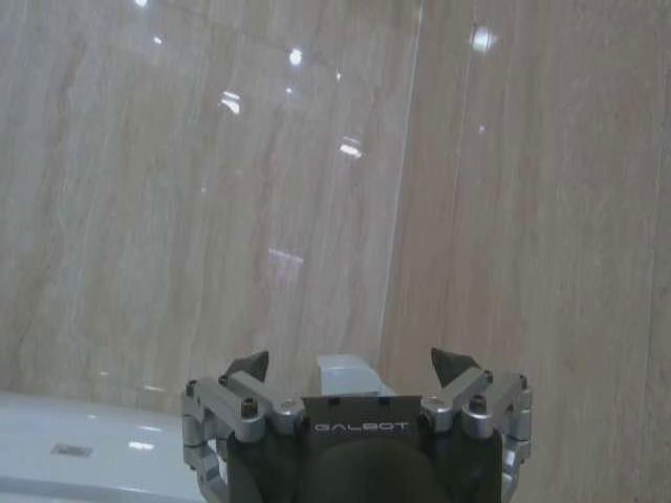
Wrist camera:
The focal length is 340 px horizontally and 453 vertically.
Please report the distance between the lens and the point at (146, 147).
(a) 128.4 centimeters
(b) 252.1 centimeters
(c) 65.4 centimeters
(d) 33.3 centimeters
c
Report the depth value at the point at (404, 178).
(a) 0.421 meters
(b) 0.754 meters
b
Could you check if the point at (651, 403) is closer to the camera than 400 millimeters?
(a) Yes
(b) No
a
